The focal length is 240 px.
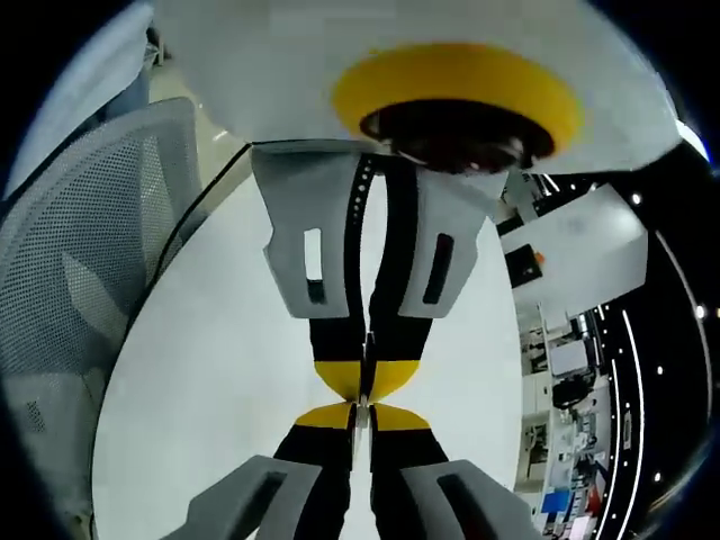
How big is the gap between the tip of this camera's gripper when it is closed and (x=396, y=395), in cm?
26.8

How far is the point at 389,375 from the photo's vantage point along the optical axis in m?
0.120

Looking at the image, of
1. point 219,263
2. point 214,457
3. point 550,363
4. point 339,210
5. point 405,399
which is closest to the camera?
point 339,210

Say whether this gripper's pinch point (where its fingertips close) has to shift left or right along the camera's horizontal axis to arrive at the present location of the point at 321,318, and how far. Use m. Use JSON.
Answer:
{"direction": "left", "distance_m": 0.029}

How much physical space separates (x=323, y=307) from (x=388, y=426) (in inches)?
2.29

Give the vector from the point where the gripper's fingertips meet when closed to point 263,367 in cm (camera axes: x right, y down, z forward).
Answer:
(-12.4, 3.6, 12.1)

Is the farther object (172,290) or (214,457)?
(172,290)

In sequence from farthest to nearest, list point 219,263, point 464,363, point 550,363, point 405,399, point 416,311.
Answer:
point 550,363 > point 464,363 > point 405,399 > point 219,263 > point 416,311

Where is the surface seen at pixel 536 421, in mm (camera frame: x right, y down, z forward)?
(2713, 2062, 2497)

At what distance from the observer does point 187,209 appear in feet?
0.781

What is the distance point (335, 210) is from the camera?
0.081 m

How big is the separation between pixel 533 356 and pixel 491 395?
311.0 centimetres

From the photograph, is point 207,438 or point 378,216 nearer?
point 207,438

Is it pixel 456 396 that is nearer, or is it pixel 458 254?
pixel 458 254

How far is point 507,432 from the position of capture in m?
0.620

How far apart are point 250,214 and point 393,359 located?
0.292 m

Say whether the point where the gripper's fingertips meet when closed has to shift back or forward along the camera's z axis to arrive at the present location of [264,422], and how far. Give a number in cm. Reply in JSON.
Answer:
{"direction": "forward", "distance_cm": 9.5}

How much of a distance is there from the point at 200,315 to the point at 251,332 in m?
0.064

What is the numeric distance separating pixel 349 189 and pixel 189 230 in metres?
0.291

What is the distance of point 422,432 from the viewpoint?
79mm

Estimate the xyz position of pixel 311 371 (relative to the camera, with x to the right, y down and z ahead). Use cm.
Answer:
(-6.3, 10.7, 28.6)

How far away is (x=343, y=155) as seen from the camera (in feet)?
0.224

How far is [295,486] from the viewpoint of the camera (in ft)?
0.145

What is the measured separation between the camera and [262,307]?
0.900 ft

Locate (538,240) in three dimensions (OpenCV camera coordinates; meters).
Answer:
(1.942, -0.527, 2.037)

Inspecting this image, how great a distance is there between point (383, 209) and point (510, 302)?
3.036 feet

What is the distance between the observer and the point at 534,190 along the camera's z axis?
3.645m
